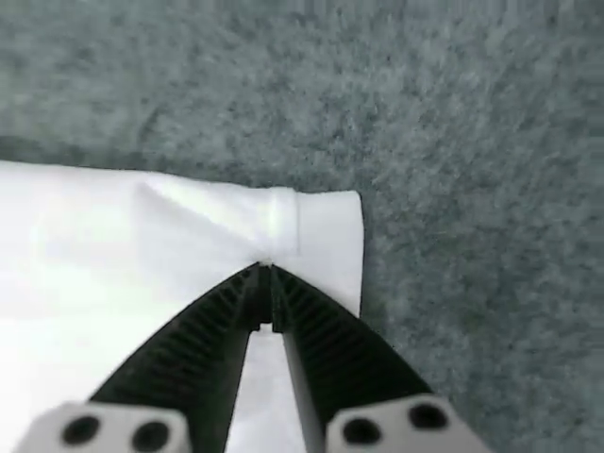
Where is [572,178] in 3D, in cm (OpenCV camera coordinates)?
(8.4, -1.3, 13.1)

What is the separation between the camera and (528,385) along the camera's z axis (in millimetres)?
149

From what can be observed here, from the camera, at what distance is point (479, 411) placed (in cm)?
15.1

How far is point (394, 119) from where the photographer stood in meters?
0.123

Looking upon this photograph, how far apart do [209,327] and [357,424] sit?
0.043 m

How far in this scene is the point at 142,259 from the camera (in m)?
0.123

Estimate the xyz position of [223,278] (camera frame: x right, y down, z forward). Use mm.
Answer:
(-22, 17, 127)

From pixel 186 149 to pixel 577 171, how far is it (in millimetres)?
117

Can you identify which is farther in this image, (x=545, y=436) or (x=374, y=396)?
(x=545, y=436)

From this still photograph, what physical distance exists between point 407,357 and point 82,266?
0.106 meters

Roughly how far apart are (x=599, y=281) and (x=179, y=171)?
13.8 cm

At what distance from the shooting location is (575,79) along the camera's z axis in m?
0.123

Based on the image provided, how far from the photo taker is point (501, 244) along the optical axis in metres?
0.135

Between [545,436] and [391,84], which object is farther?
[545,436]

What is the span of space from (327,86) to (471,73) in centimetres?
4.1

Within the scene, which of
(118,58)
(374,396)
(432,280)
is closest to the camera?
(374,396)

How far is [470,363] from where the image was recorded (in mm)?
146

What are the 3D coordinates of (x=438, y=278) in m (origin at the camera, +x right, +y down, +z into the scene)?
(0.045, 0.019, 0.137)

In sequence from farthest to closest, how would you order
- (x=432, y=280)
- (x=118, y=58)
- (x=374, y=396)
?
(x=432, y=280) > (x=118, y=58) > (x=374, y=396)

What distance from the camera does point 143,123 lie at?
12.0cm

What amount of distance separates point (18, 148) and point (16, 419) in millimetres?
87

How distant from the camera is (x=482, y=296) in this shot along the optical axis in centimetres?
14.0

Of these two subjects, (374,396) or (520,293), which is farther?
(520,293)
